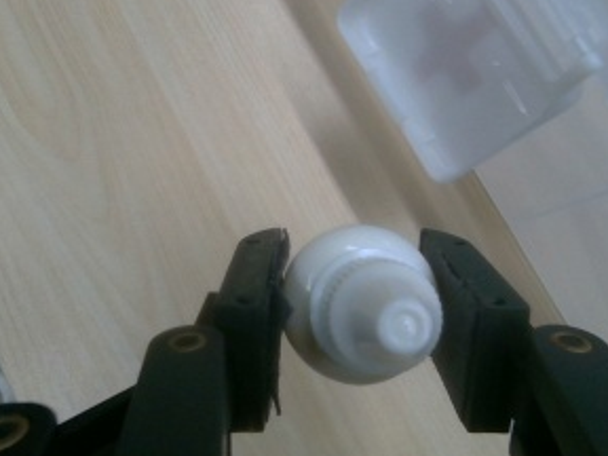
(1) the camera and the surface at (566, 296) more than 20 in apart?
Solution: No.
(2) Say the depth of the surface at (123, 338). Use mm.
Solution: Approximately 187 mm.
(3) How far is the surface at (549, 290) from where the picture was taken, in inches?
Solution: Close to 7.7 in.
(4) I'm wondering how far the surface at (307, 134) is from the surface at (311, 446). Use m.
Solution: 0.131 m
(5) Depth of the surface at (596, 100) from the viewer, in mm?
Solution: Its depth is about 209 mm.
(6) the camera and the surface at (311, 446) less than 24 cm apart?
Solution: Yes.
